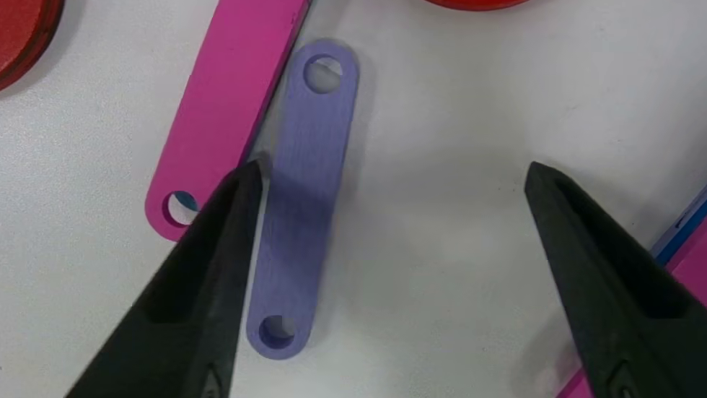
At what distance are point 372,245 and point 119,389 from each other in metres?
0.079

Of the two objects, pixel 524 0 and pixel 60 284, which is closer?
pixel 524 0

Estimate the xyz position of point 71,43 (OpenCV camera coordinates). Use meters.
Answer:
(-0.077, -0.042, 0.127)

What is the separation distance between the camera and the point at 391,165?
0.425 feet

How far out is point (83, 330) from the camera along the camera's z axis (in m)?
0.138

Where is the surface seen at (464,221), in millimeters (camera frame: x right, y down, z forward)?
(32, 6, 132)

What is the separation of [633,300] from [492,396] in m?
0.074

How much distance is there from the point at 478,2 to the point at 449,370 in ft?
0.336

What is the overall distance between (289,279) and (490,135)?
0.224 ft

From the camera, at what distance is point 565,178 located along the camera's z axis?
0.360 feet

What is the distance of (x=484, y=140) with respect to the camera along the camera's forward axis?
128 mm

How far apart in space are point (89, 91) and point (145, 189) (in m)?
0.031

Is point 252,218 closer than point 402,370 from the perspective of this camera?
Yes

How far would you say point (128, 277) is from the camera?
13.6cm

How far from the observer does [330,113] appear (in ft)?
0.399

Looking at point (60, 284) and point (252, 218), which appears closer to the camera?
point (252, 218)

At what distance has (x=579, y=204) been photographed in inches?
4.05

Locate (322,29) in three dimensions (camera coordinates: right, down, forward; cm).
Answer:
(-0.8, -4.6, 12.5)

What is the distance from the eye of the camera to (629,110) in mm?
126

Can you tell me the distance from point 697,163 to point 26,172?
0.189m

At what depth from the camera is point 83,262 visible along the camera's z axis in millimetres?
135
